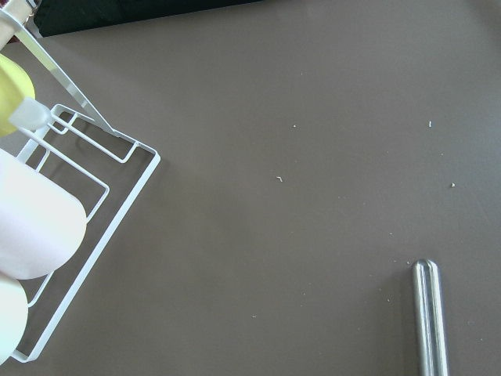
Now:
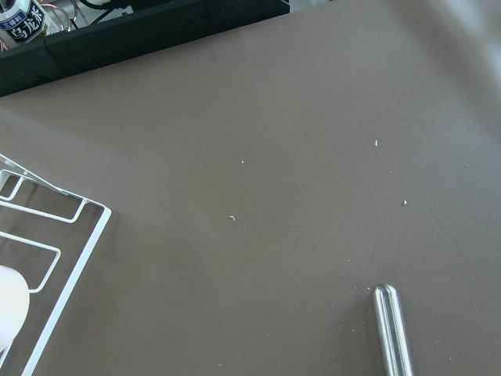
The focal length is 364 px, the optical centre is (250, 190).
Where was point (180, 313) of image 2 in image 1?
[220, 263]
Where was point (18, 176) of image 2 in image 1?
[72, 113]
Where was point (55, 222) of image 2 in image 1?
[106, 159]
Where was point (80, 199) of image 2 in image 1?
[131, 142]
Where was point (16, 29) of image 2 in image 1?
out of view
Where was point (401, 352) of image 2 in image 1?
[436, 326]
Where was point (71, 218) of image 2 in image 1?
[122, 158]
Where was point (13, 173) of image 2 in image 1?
[67, 109]
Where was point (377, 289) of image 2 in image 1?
[418, 263]
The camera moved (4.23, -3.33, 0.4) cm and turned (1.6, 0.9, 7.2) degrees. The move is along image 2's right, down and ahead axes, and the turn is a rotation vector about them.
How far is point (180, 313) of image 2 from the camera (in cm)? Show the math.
In image 1: (220, 263)
Lens distortion: small
With the camera's turn undone = (220, 263) rotated by (-1.6, -0.9, -7.2) degrees = (224, 277)
Shift in x = 224 - 180 = 44 px
Pixels from centre = 224 - 250 = -26 px
Depth = (focal length * move right - pixels from centre * move ahead) / shift = (364 * 4.23 - (-26) * 0.4) / 44 = (1539.72 - (-10.4)) / 44 = 1550.12 / 44 = 35.2 cm
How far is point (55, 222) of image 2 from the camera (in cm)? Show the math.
In image 1: (106, 159)
Lens distortion: small
With the camera's turn undone = (106, 159) rotated by (-1.6, -0.9, -7.2) degrees = (97, 188)
Shift in x = 97 - 55 = 42 px
Pixels from centre = 97 - 250 = -153 px
Depth = (focal length * move right - pixels from centre * move ahead) / shift = (364 * 4.23 - (-153) * 0.4) / 42 = (1539.72 - (-61.2)) / 42 = 1600.92 / 42 = 38.1 cm
